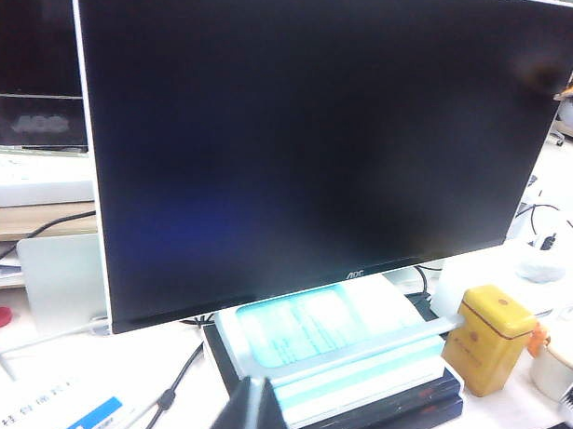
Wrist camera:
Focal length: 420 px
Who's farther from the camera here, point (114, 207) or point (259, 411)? point (114, 207)
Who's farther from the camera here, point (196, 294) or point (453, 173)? point (453, 173)
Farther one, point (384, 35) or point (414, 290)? point (414, 290)
